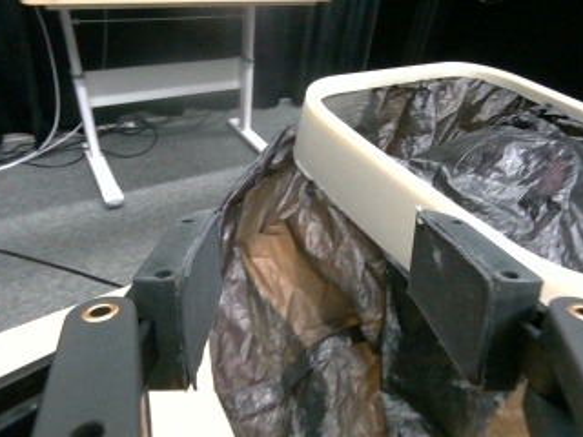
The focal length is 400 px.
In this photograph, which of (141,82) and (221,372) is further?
(141,82)

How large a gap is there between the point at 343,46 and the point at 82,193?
5.697 ft

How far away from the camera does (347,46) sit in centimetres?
242.4

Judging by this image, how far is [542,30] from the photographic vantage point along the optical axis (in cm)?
112.4

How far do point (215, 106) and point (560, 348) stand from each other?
231.4 centimetres

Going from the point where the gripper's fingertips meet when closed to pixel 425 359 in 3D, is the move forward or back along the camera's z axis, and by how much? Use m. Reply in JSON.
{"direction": "forward", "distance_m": 0.041}

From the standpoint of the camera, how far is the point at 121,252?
1.336m

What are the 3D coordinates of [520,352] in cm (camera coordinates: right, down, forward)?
(4.2, 2.5, 7.3)

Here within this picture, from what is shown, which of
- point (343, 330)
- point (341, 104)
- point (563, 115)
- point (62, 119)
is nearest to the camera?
point (343, 330)

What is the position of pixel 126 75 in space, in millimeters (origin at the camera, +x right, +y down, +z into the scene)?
(-696, -603, 1637)

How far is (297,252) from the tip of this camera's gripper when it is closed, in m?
0.083

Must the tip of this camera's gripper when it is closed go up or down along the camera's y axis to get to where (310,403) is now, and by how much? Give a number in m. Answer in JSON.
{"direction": "down", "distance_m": 0.072}

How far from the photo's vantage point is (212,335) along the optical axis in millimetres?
180

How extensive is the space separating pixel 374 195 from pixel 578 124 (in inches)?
6.54

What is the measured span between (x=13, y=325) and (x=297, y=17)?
1.907m

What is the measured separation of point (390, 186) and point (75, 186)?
1698mm

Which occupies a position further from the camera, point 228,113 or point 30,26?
point 228,113

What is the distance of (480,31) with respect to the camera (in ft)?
4.266

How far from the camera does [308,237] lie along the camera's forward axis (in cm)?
18.4

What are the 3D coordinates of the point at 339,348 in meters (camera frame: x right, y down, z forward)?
(0.022, 0.059, 0.179)

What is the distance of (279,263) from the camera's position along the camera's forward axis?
207 millimetres

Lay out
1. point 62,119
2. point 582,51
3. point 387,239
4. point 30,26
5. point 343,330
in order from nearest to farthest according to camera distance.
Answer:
point 387,239, point 343,330, point 582,51, point 30,26, point 62,119

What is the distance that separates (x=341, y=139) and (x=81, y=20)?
5.603ft

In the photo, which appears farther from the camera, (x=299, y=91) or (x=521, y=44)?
(x=299, y=91)

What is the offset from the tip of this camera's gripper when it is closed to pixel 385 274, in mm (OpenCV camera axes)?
(34, 16, 55)

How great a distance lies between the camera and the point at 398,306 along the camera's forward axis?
0.536ft

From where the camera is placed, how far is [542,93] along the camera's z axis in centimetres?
25.6
